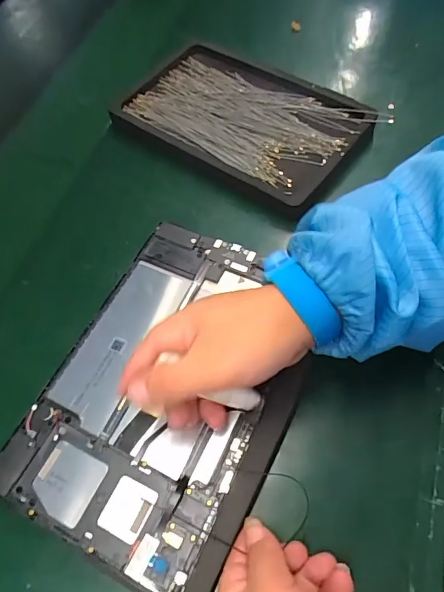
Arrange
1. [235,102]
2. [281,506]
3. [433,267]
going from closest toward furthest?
[433,267], [281,506], [235,102]

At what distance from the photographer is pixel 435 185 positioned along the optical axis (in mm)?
243

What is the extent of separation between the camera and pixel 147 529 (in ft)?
0.881

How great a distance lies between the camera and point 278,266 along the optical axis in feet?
0.868

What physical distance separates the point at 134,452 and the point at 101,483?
2.8 centimetres

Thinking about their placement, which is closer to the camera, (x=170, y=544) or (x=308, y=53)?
(x=170, y=544)

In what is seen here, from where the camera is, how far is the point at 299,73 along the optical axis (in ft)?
3.625

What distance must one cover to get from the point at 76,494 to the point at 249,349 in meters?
0.156

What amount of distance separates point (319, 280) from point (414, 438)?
16.1cm

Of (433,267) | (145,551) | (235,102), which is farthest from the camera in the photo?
(235,102)

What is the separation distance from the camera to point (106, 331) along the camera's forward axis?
342mm

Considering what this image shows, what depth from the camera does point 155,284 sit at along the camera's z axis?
0.356 m

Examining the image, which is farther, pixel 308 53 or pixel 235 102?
pixel 308 53

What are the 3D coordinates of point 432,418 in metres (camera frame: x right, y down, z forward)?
(0.153, 0.089, 0.318)

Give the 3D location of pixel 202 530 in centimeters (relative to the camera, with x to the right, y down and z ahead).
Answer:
(-1.2, 14.4, 26.9)

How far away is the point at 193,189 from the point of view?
0.426 m

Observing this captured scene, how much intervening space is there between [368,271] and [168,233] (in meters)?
0.198

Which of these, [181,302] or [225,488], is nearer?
[225,488]

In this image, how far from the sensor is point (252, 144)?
442 millimetres

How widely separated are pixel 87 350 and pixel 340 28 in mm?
986

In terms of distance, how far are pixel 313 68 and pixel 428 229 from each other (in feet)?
3.308

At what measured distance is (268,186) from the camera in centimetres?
40.9

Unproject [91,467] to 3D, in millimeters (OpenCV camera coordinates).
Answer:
(-87, 115, 291)
